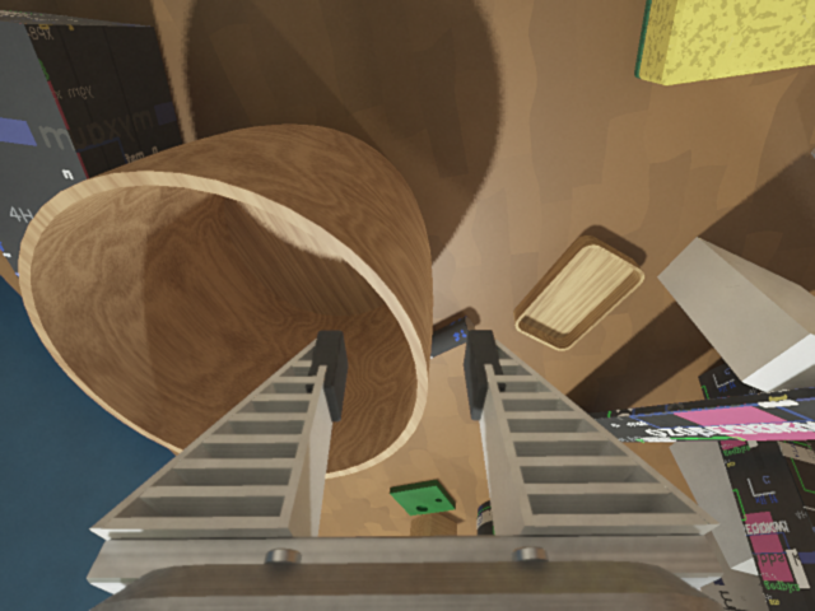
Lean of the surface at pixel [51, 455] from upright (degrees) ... 0
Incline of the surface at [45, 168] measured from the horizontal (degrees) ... 0
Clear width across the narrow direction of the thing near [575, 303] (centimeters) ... 4.5
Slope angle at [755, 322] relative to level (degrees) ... 90
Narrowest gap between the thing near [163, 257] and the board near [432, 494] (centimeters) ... 23.2
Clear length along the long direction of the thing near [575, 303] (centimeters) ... 7.6
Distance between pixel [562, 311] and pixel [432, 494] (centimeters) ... 27.7
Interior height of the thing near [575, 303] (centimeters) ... 1.2
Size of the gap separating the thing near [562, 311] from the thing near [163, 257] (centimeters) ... 7.4
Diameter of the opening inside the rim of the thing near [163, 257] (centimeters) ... 15.7
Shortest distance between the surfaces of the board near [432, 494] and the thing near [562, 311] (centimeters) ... 23.2
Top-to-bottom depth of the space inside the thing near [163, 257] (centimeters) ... 12.8
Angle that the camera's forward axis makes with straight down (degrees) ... 36
